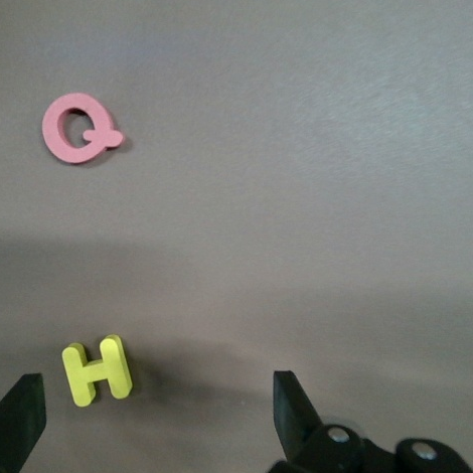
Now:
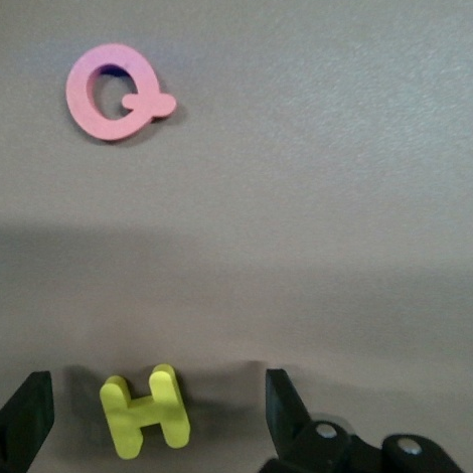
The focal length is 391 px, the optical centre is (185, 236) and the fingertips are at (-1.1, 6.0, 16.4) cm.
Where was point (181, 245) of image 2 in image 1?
[134, 249]
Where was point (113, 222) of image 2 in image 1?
[77, 226]
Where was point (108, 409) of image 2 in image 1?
[67, 366]
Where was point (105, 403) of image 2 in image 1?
[65, 361]
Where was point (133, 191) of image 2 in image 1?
[92, 202]
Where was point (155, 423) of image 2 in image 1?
[104, 378]
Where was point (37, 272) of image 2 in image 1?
[18, 266]
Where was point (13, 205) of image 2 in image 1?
[0, 212]
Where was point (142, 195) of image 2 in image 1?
[99, 205]
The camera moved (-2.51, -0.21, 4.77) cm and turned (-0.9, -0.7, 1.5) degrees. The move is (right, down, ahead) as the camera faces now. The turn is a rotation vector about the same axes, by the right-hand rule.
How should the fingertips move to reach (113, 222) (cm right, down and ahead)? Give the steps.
Match in image 1: (77, 226)
Lens distortion: small
With the camera's turn undone = (77, 226) rotated by (0.9, 0.7, -1.5) degrees = (82, 223)
Parallax in x = 82 − 113 = -31 px
Pixels from centre = 82 − 185 = -103 px
Depth = (focal length × move right − pixels from centre × move ahead) / parallax = (391 × (-2.51) − (-103) × 4.77) / (-31) = (-981.41 − (-491.31)) / (-31) = -490.1 / (-31) = 15.8 cm
Right of the camera = (x − centre x) × depth / focal length = (113 − 185) × 15.8 / 391 = -2.9 cm
Down from the camera = (y − centre y) × depth / focal length = (222 − 236) × 15.8 / 391 = -0.6 cm
Offset = (right, down, depth) − fingertips = (-2.9, -0.6, 15.8) − (-1.1, 6.0, 16.4) = (-1.8, -6.6, -0.6) cm
Between the fingers? no
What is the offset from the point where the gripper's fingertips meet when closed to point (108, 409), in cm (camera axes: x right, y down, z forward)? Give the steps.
Match in image 1: (67, 366)
Lens distortion: small
With the camera's turn undone = (67, 366) rotated by (0.9, 0.7, -1.5) degrees = (76, 362)
Parallax in y = 362 − 409 = -47 px
Pixels from centre = 362 − 236 = 126 px
Depth = (focal length × move down − pixels from centre × move ahead) / parallax = (391 × (-0.21) − 126 × 4.77) / (-47) = (-82.11 − 601.02) / (-47) = -683.13 / (-47) = 14.5 cm
Right of the camera = (x − centre x) × depth / focal length = (108 − 185) × 14.5 / 391 = -2.9 cm
Down from the camera = (y − centre y) × depth / focal length = (409 − 236) × 14.5 / 391 = 6.4 cm
Offset = (right, down, depth) − fingertips = (-2.9, 6.4, 14.5) − (-1.1, 6.0, 16.4) = (-1.8, 0.4, -1.9) cm
Between the fingers? yes
